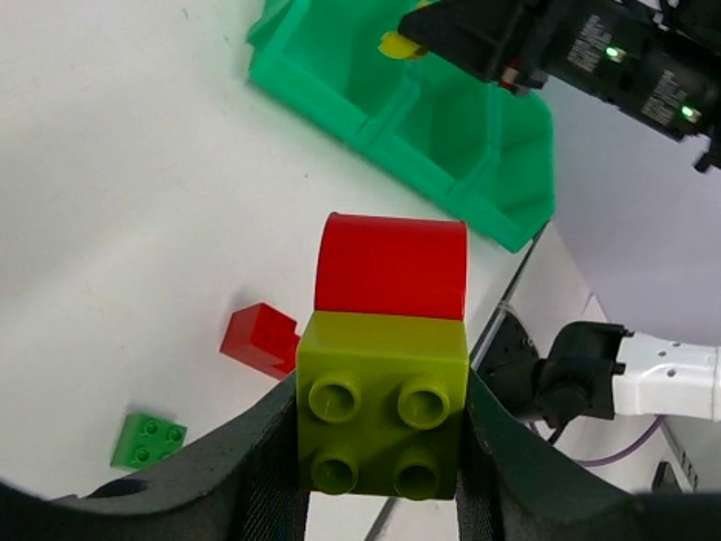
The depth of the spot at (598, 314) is 33.3 in.
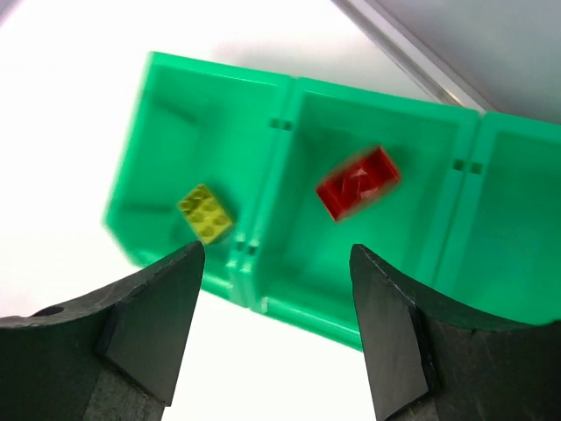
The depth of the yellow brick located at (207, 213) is 12.1 in.
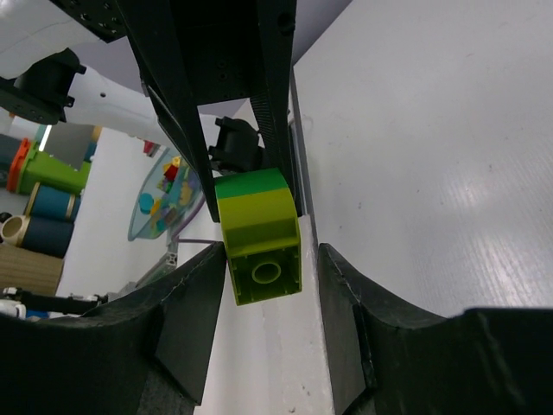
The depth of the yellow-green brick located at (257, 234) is 5.5 in.
